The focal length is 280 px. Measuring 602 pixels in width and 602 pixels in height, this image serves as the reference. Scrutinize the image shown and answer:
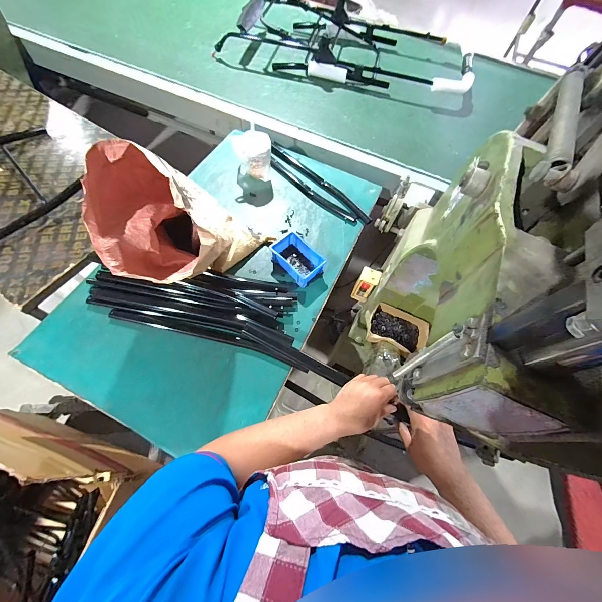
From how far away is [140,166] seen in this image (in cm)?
63.6

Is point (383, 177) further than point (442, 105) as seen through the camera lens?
No

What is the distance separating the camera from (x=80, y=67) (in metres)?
1.334

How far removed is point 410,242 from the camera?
634 mm

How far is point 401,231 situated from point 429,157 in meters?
0.602

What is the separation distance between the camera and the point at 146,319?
2.458 feet

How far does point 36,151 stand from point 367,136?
3.972 ft

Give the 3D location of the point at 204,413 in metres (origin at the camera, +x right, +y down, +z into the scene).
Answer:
(-0.217, 0.254, 0.639)

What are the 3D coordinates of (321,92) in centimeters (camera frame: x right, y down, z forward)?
(8.9, -89.1, 121.2)

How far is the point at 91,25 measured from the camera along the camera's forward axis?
1.412 meters

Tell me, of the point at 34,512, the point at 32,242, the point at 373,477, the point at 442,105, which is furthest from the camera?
the point at 442,105

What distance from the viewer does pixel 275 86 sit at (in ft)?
4.101

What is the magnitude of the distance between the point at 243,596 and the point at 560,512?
745 mm

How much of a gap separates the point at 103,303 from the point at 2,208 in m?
0.522

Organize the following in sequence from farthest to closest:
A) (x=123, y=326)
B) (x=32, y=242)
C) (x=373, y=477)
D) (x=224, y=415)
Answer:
(x=32, y=242) → (x=123, y=326) → (x=224, y=415) → (x=373, y=477)

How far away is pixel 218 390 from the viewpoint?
2.180ft

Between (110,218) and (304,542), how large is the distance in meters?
0.644

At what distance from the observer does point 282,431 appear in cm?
40.4

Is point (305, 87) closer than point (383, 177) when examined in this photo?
No

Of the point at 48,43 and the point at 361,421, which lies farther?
the point at 48,43

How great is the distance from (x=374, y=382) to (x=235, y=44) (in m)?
1.624

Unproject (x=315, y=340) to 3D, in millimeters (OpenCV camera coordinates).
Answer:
(75, 203, 1471)

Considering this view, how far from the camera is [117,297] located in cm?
76.2
